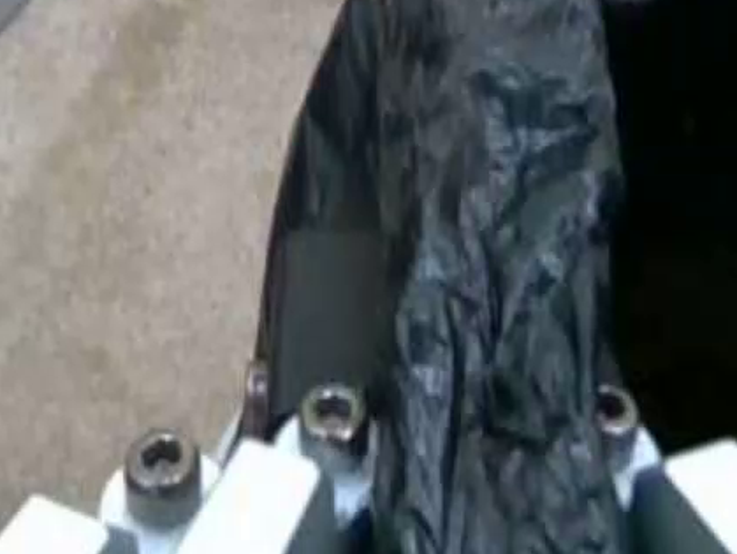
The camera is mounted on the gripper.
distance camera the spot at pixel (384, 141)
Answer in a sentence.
It's 11.9 cm away.
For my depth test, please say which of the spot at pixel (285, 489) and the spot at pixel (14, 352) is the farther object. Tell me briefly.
Farther: the spot at pixel (14, 352)
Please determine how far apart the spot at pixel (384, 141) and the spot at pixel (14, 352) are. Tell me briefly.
43.4 cm or so.
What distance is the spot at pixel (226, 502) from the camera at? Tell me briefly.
Maybe 8.9 cm.
